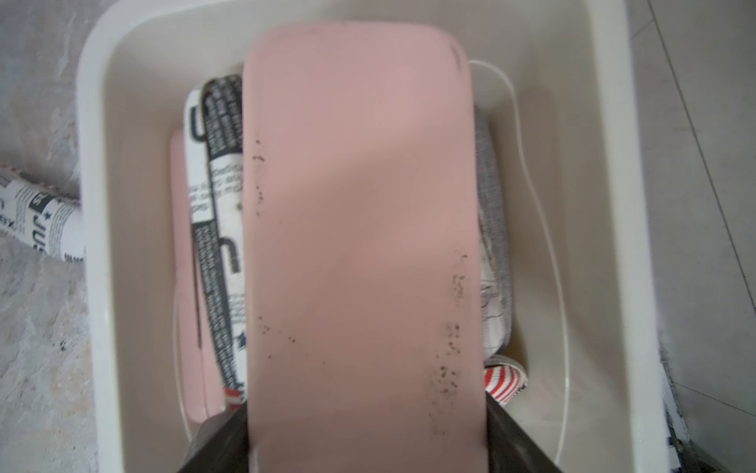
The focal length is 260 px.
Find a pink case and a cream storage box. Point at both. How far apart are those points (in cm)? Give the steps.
Pink case: pixel (359, 228), depth ~ 8.4 cm
Cream storage box: pixel (97, 286), depth ~ 11.6 cm
Gap across the image ~ 11.8 cm
Depth gap = 11.6 - 8.4 = 3.2 cm
Distance = sqrt(gap across the image**2 + depth gap**2) = sqrt(11.8**2 + 3.2**2) = 12.2 cm
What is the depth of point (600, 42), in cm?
10.2
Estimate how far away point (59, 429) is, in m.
0.314
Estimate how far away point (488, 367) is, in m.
0.147
